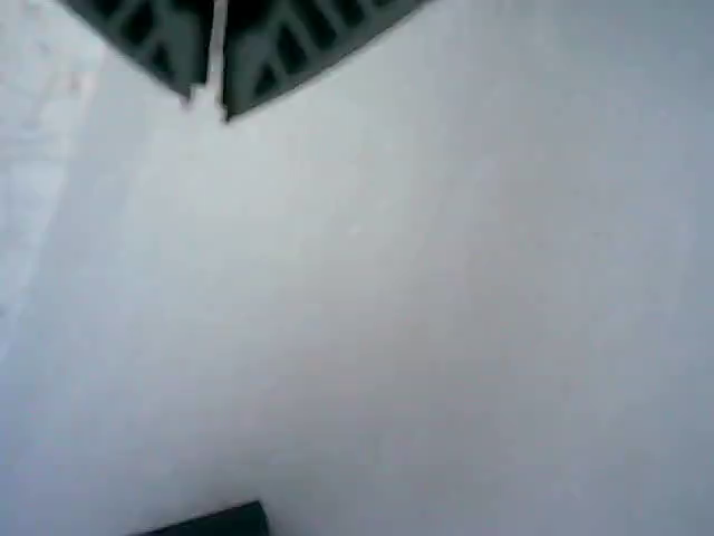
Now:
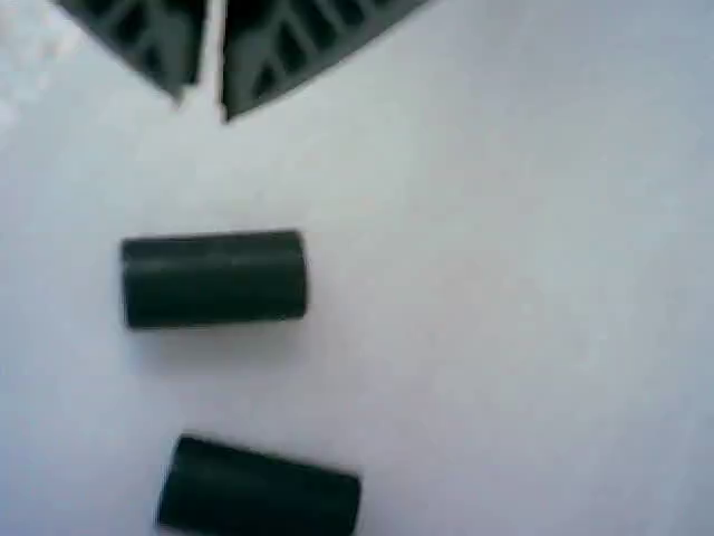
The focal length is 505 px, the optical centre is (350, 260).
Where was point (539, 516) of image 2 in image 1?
[573, 381]
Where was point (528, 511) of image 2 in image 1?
[560, 378]
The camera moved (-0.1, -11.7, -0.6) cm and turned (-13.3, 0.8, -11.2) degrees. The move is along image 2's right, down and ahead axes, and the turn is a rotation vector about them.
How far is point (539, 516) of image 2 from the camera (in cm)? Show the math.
In image 1: (573, 381)
Lens distortion: small
Without the rotation = (573, 381) rotated by (13.3, -0.8, 11.2) degrees = (541, 300)
Shift in y = 300 - 516 = -216 px
Pixels from centre = 300 - 260 = 40 px
Depth = (focal length * move down - pixels from centre * move ahead) / shift = (505 * (-11.7) - 40 * (-0.6)) / (-216) = (-5908.5 - (-24)) / (-216) = -5884.5 / (-216) = 27.2 cm
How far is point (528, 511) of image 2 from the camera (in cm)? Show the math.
In image 1: (560, 378)
Lens distortion: small
Without the rotation = (560, 378) rotated by (13.3, -0.8, 11.2) degrees = (530, 295)
Shift in y = 295 - 511 = -216 px
Pixels from centre = 295 - 260 = 35 px
Depth = (focal length * move down - pixels from centre * move ahead) / shift = (505 * (-11.7) - 35 * (-0.6)) / (-216) = (-5908.5 - (-21)) / (-216) = -5887.5 / (-216) = 27.3 cm
